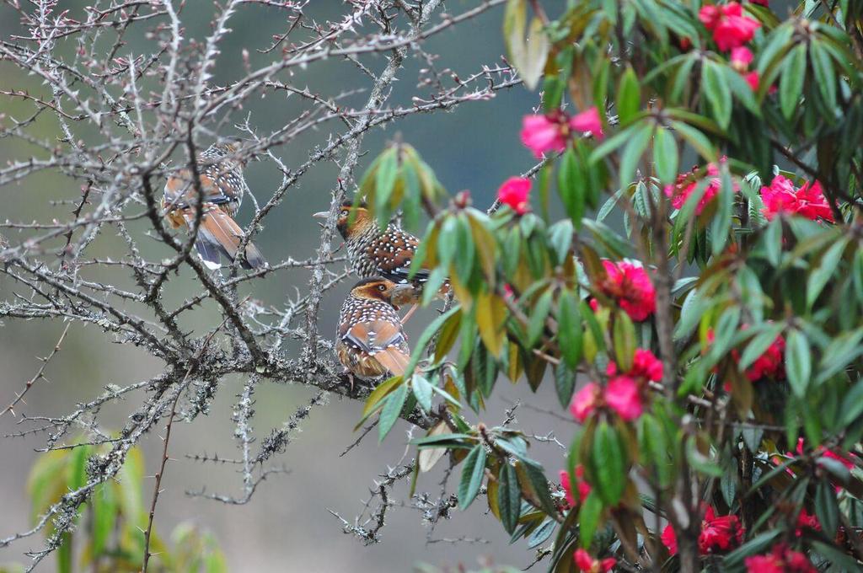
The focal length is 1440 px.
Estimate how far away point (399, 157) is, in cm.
197.6
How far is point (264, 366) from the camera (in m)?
2.798
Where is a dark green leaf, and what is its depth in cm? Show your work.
Location: (792, 80)
Edge pixels: (785, 118), (799, 44)
Size in pixels = sqrt((799 - 785)^2 + (118 - 44)^2) = 75 px
Physical size: about 10.5 cm
Distance from the camera = focal length * physical size / size in pixels = 1440 * 10.5 / 75 = 201.6 cm
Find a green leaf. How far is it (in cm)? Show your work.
Location: (722, 212)
Edge pixels: (717, 254), (726, 166)
Size in pixels = sqrt((726 - 717)^2 + (254 - 166)^2) = 88 px
Physical size: about 12.2 cm
Distance from the camera = focal length * physical size / size in pixels = 1440 * 12.2 / 88 = 199.6 cm
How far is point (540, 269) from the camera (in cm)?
198.8
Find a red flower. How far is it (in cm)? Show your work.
Location: (710, 534)
Edge pixels: (661, 541), (742, 529)
Size in pixels = sqrt((742 - 661)^2 + (541 - 529)^2) = 82 px
Physical size: about 13.0 cm
Distance from the camera = focal length * physical size / size in pixels = 1440 * 13.0 / 82 = 228.3 cm
